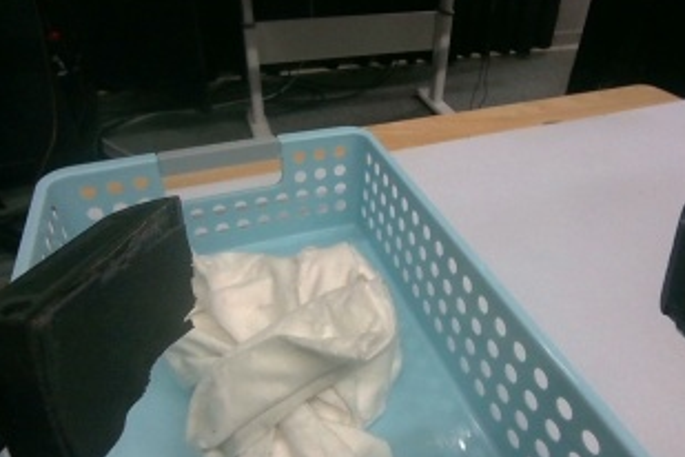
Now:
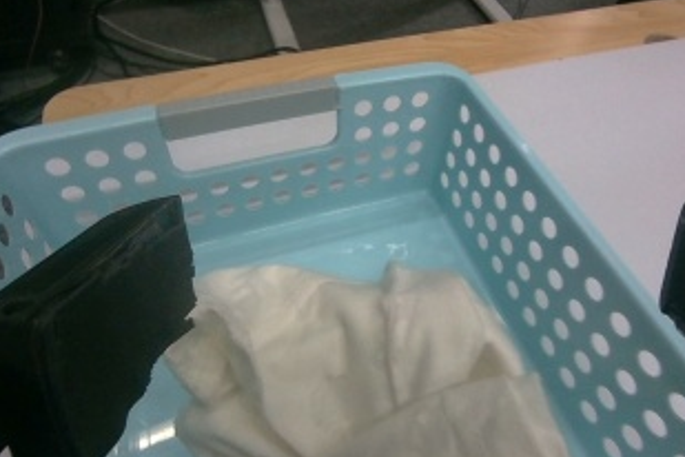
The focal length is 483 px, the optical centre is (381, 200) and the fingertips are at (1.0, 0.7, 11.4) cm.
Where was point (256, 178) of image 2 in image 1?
[223, 207]
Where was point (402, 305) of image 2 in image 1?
[308, 255]
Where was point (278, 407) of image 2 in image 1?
[225, 319]
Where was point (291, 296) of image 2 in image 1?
[240, 264]
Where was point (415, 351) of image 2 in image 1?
[313, 277]
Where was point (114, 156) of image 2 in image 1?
[126, 186]
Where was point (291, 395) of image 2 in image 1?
[234, 314]
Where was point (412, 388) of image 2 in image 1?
[309, 296]
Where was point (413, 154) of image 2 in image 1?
[340, 193]
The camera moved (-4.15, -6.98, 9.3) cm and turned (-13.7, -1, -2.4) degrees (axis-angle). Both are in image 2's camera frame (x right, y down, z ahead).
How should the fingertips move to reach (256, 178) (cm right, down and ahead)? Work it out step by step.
In image 1: (223, 207)
Lens distortion: small
Corrected for the turn = (223, 207) rotated by (13.7, 1, 2.4) degrees = (230, 83)
Parallax in y = 83 - 178 = -95 px
Pixels from centre = 83 - 200 = -117 px
Depth = (focal length * move down - pixels from centre * move ahead) / parallax = (483 * (-6.98) - (-117) * 9.3) / (-95) = (-3371.34 - (-1088.1)) / (-95) = -2283.24 / (-95) = 24.0 cm
Right of the camera = (x - centre x) * depth / focal length = (256 - 381) * 24.0 / 483 = -6.2 cm
Down from the camera = (y - centre y) * depth / focal length = (178 - 200) * 24.0 / 483 = -1.1 cm
From the fingertips = (right, down, depth) - fingertips = (-6.2, -1.1, 24.0) - (1.0, 0.7, 11.4) = (-7.2, -1.8, 12.6) cm
Between the fingers? no
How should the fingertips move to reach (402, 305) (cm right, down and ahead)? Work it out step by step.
In image 1: (308, 255)
Lens distortion: small
Corrected for the turn = (308, 255) rotated by (13.7, 1, 2.4) degrees = (317, 136)
Parallax in y = 136 - 305 = -169 px
Pixels from centre = 136 - 200 = -64 px
Depth = (focal length * move down - pixels from centre * move ahead) / parallax = (483 * (-6.98) - (-64) * 9.3) / (-169) = (-3371.34 - (-595.2)) / (-169) = -2776.14 / (-169) = 16.4 cm
Right of the camera = (x - centre x) * depth / focal length = (402 - 381) * 16.4 / 483 = 0.7 cm
Down from the camera = (y - centre y) * depth / focal length = (305 - 200) * 16.4 / 483 = 3.6 cm
From the fingertips = (right, down, depth) - fingertips = (0.7, 3.6, 16.4) - (1.0, 0.7, 11.4) = (-0.3, 2.9, 5.0) cm
Between the fingers? no
